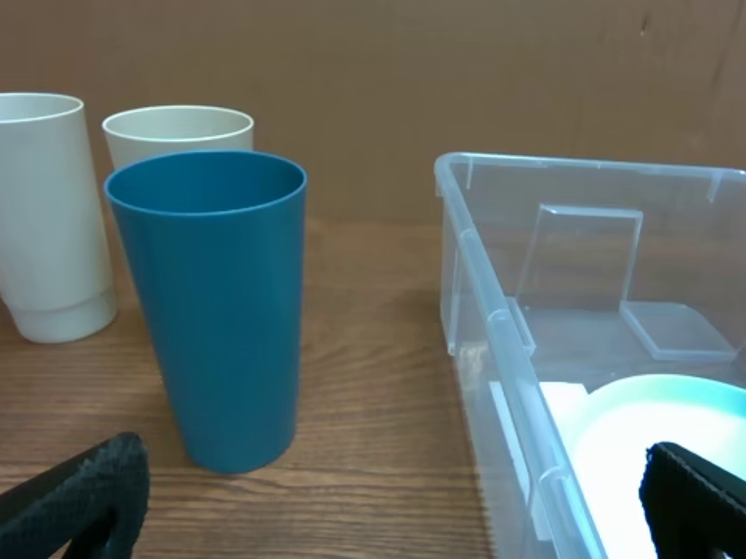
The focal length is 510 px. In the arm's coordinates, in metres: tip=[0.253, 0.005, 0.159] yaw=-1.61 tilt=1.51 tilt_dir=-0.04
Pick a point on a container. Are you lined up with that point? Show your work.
Container: at (631, 269)
Where the gripper would land if lowered straight down: below the picture
Gap right in the picture ≈ 0.220 m
Gap up in the picture ≈ 0.339 m
Picture right, in the arm's axes = (cos(yaw), sin(yaw)) = (cos(-1.61), sin(-1.61)) = (-0.039, -0.999)
Picture up, in the arm's axes = (-sin(yaw), cos(yaw)) = (0.999, -0.039)
Move = gap right × picture right + gap up × picture up = 0.220 × (-0.039, -0.999) + 0.339 × (0.999, -0.039) = (0.330, -0.233) m
New position = tip + move = (0.253, 0.005) + (0.330, -0.233) = (0.583, -0.228) m
Length of the move = √(0.330² + (-0.233)²) = 0.404 m
Lined up (within 0.02 m)? 0.404 ≥ 0.02, so no
